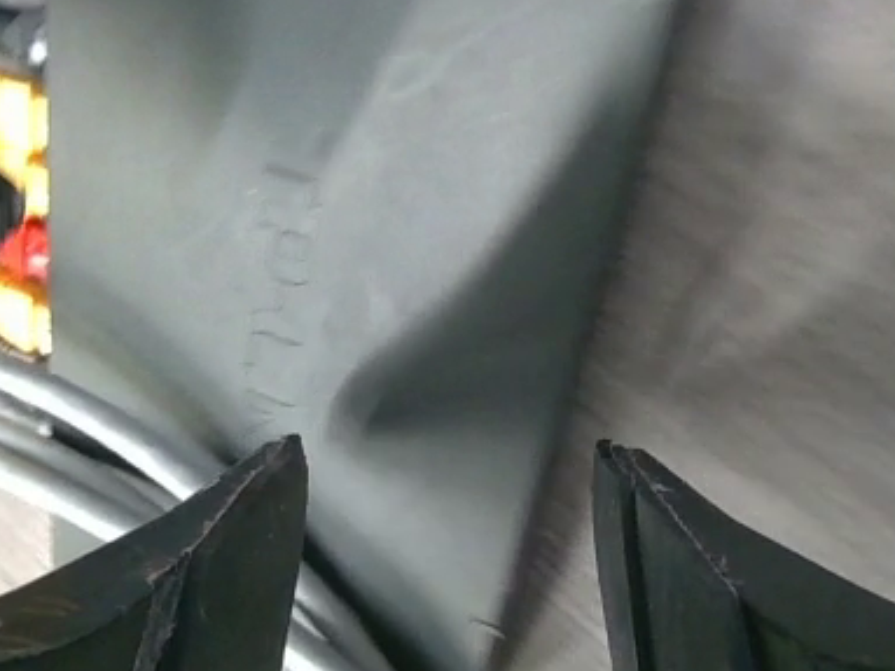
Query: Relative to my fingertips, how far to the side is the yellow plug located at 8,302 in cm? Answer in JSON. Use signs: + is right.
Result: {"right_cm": -9.4}
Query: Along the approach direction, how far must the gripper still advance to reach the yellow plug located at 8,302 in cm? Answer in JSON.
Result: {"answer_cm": 4.9}
